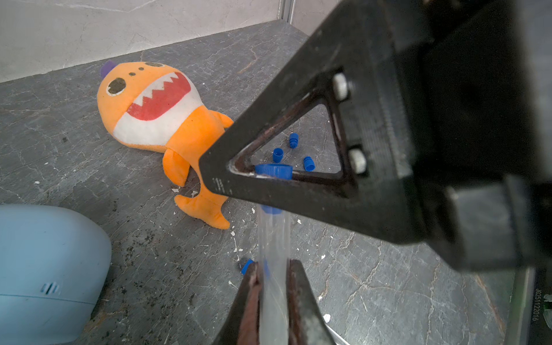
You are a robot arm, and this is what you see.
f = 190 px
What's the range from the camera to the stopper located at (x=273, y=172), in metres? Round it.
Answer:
0.08
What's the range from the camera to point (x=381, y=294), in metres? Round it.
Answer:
0.23
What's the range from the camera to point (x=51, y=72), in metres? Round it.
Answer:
0.33
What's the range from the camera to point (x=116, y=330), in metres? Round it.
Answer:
0.18
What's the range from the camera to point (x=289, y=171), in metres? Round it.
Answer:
0.09
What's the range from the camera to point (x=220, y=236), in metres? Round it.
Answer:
0.24
